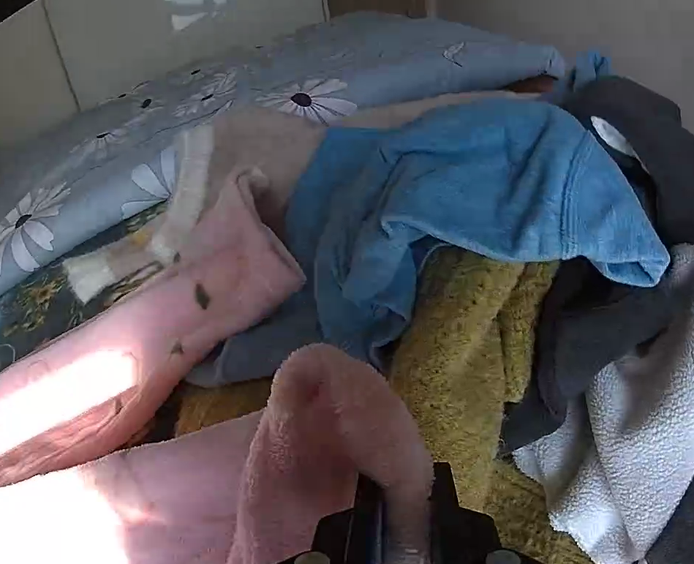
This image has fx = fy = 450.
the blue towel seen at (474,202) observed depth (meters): 0.16
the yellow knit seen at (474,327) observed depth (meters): 0.17
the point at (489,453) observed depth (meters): 0.16
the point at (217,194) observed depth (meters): 0.45
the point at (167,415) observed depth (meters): 0.27
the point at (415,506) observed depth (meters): 0.10
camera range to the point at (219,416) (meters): 0.24
